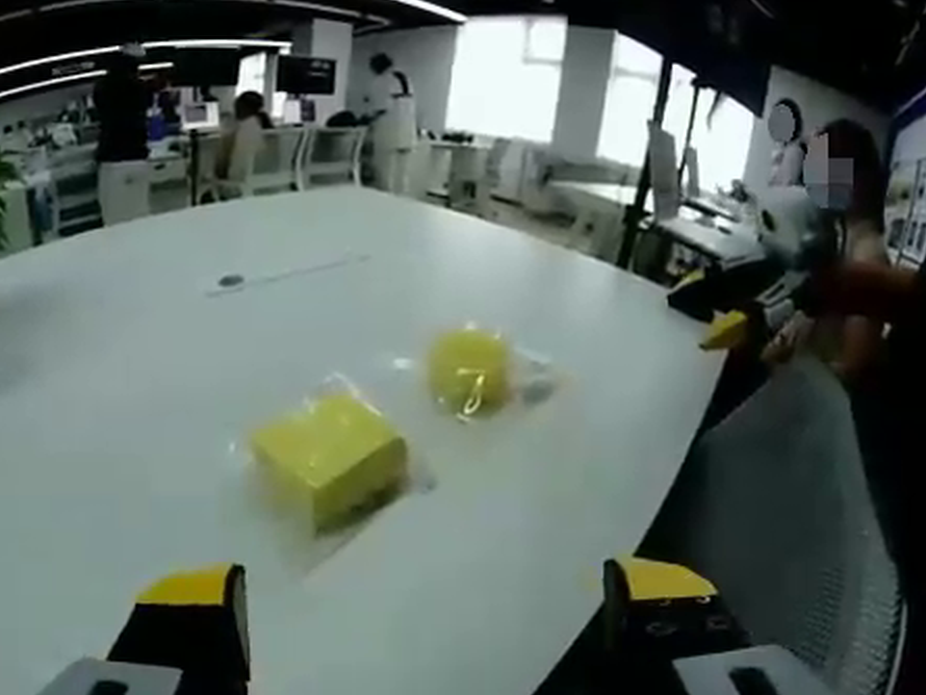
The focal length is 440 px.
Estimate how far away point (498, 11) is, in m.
4.263
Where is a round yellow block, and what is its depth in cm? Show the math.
Pixel: (469, 369)
Endpoints: (427, 372), (510, 372)
Size in the image = 510 - 427 = 83 px
Real size: about 7.7 cm
Distance = focal length * real size / size in the image = 440 * 7.7 / 83 = 40.8 cm
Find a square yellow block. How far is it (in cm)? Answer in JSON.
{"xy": [327, 454], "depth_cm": 27.5}
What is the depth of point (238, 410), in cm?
36.0
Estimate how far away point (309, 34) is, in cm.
503.3
